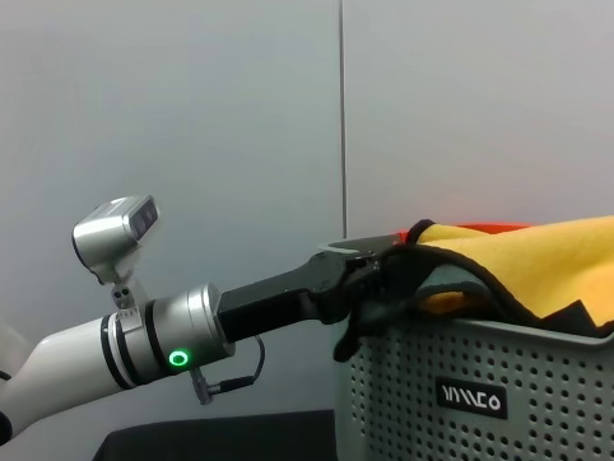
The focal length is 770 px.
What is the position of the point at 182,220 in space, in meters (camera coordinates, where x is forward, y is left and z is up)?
(0.769, 0.124, 0.010)

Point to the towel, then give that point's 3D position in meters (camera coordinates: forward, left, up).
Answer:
(568,260), at (0.580, -0.195, -0.022)

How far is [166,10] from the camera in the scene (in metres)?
0.736

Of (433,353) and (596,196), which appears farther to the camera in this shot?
(596,196)

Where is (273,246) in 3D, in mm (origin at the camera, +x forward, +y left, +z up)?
(782, 34, -16)

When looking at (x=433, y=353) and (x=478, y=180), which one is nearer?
(x=433, y=353)

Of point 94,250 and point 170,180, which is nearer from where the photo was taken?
point 94,250

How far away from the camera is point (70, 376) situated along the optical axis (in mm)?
551

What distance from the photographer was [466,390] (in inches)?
21.13

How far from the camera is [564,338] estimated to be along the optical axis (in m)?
0.474

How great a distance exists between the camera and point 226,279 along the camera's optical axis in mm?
782

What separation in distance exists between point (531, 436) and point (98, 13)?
531 millimetres

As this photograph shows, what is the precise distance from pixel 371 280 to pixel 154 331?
0.523ft

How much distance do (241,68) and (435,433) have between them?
39.1 centimetres

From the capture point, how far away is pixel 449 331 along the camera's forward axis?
21.25 inches

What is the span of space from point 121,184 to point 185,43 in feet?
0.490

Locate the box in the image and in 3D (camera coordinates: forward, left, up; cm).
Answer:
(543,439), at (49.9, -15.1, -13.4)

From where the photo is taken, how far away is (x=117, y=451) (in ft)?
2.390

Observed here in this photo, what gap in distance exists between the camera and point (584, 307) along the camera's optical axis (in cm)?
50.5
